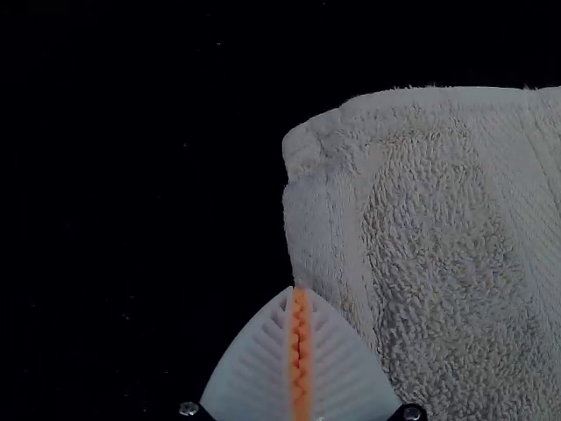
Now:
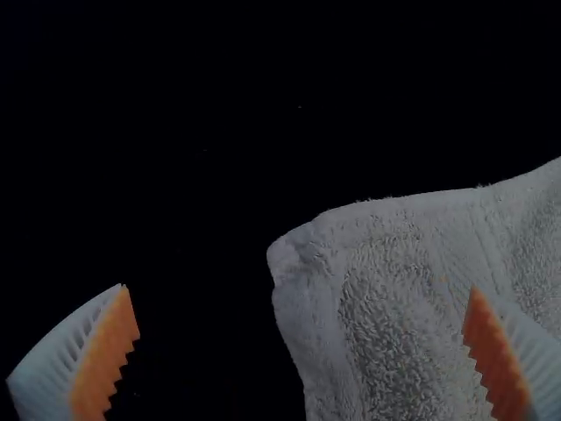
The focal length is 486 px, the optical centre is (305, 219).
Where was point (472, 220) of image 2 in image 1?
[522, 123]
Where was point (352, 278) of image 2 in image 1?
[391, 174]
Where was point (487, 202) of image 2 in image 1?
[536, 106]
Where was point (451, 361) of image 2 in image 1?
[511, 281]
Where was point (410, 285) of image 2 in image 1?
[459, 188]
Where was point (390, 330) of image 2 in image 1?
[438, 238]
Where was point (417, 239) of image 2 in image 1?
[464, 136]
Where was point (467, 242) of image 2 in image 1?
[519, 145]
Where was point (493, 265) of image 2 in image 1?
[549, 173]
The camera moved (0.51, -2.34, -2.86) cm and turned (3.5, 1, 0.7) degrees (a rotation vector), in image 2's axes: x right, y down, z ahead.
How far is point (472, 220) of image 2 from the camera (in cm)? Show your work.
In image 1: (522, 123)
Lens distortion: too large to triangulate
Depth by eye ≈ 16.8 cm
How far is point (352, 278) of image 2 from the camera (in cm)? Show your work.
In image 1: (391, 174)
Lens distortion: small
Without the rotation = (391, 174) rotated by (-3.5, -1, -0.7) degrees = (382, 203)
Disparity in y = 203 − 278 = -75 px
Pixels from centre = 203 − 219 = -16 px
Depth = (focal length × move down − pixels from centre × move ahead) / disparity = (486 × (-2.34) − (-16) × (-2.86)) / (-75) = (-1137.24 − 45.76) / (-75) = -1183 / (-75) = 15.8 cm
